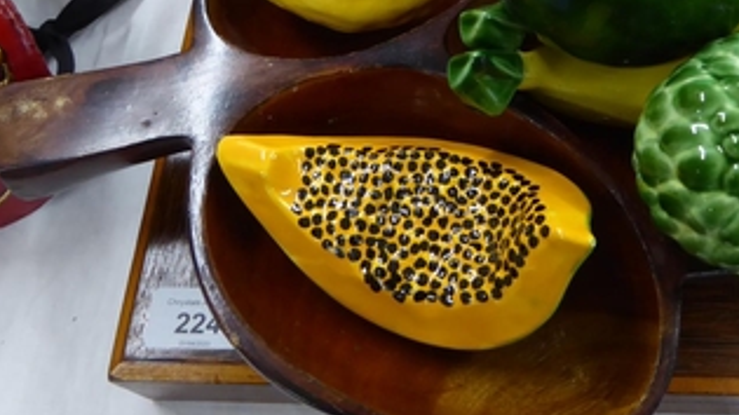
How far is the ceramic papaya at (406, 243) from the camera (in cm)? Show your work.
Edges: (220, 169), (595, 246)
Physical size ≈ 18.8 cm
Apparent size = √((595 − 220)² + (246 − 169)²) = 383 px
Focal length ≈ 910 px
Depth = focal length × physical size / apparent size = 910 × 18.8 / 383 = 44.7 cm
